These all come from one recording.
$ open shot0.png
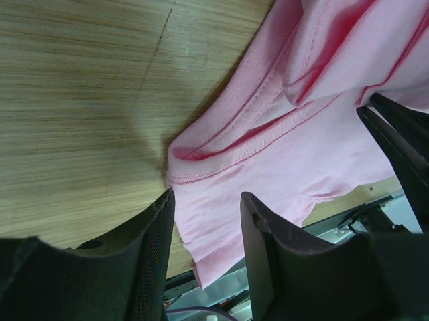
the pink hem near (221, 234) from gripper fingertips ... 134 mm
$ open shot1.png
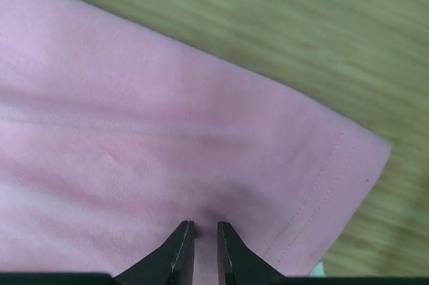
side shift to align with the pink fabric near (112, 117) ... Left 42 mm
